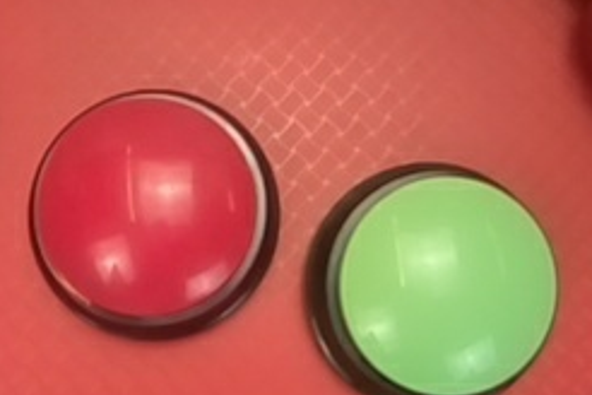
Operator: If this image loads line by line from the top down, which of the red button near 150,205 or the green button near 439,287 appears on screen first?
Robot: the red button
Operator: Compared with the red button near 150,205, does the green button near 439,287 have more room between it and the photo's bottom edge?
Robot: no
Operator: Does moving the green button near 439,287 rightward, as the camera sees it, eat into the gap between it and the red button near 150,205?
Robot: no
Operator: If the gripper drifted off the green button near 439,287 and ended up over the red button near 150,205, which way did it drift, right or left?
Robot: left
